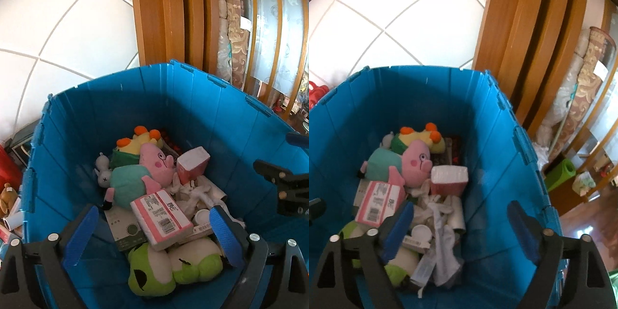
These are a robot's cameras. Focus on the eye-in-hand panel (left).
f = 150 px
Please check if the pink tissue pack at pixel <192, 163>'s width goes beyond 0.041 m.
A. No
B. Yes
B
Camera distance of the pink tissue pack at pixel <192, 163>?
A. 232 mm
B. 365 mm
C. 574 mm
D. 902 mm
B
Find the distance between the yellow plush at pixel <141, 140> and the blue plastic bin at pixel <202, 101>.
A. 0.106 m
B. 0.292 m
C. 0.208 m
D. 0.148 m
C
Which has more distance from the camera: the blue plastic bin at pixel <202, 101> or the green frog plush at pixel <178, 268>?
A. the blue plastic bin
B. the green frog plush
A
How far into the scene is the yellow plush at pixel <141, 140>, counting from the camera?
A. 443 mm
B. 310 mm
A
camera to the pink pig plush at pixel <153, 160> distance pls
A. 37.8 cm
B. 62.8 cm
A
